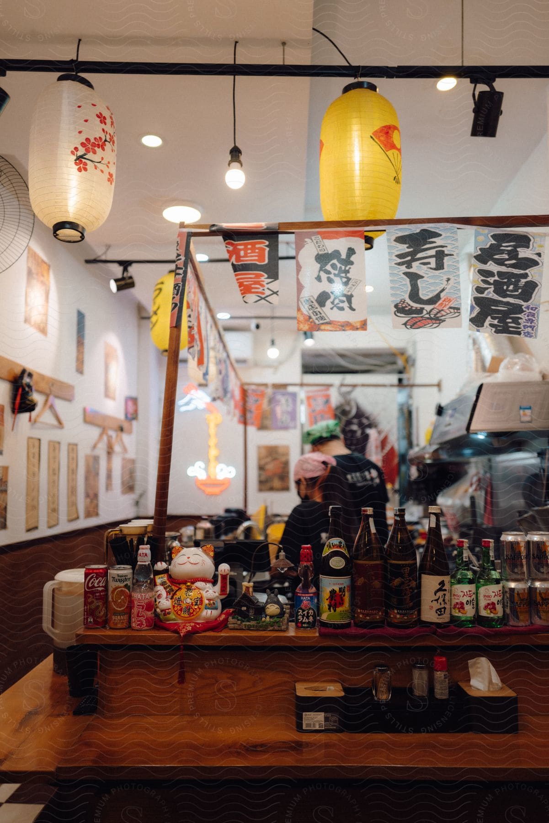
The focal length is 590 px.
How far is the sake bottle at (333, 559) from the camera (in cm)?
166.1
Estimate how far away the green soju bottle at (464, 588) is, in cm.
164.9
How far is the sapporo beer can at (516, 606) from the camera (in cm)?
166.2
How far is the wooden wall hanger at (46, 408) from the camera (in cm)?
412.5
